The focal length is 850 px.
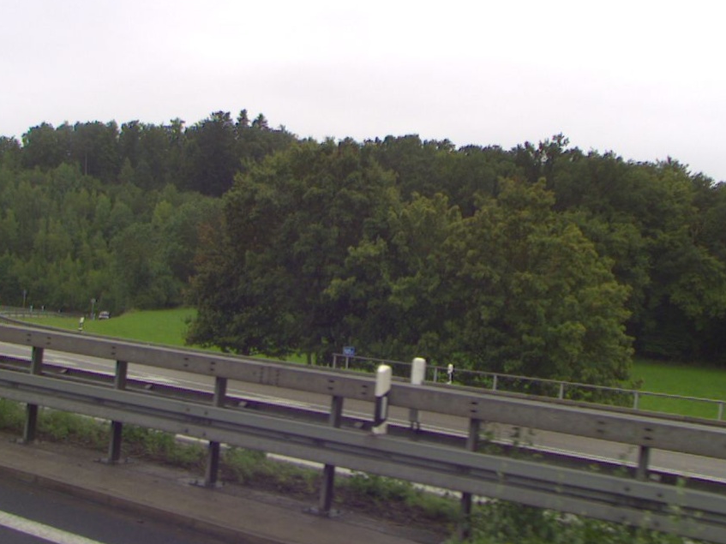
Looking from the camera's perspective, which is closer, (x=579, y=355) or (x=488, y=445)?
(x=488, y=445)

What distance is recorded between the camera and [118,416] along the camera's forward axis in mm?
8285

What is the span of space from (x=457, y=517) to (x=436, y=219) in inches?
966

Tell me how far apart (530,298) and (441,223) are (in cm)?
505

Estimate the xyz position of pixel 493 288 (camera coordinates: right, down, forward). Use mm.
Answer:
(4184, 546, 27740)

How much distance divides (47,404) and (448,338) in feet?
71.9

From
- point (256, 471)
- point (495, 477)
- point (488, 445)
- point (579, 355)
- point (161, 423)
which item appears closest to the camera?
point (495, 477)

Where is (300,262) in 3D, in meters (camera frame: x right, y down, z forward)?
(-2.48, -0.33, 33.10)

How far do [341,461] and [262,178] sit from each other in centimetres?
2825

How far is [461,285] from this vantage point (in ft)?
96.5

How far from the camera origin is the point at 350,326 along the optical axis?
103ft

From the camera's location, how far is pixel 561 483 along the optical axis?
6157 mm

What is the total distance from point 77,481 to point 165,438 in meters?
1.86

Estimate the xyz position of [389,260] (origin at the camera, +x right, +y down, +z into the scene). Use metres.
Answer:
(0.93, -0.39, 31.06)

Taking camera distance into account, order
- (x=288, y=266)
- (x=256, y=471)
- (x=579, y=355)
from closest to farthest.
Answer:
1. (x=256, y=471)
2. (x=579, y=355)
3. (x=288, y=266)

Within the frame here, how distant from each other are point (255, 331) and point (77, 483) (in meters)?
28.4

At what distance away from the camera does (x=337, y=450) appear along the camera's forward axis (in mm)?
7125

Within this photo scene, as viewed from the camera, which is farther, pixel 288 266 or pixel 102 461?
pixel 288 266

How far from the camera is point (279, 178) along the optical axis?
114ft

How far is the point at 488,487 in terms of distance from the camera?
6421mm

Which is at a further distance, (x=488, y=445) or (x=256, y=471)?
(x=256, y=471)

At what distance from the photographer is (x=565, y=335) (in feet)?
86.6

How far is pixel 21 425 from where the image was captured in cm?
1003
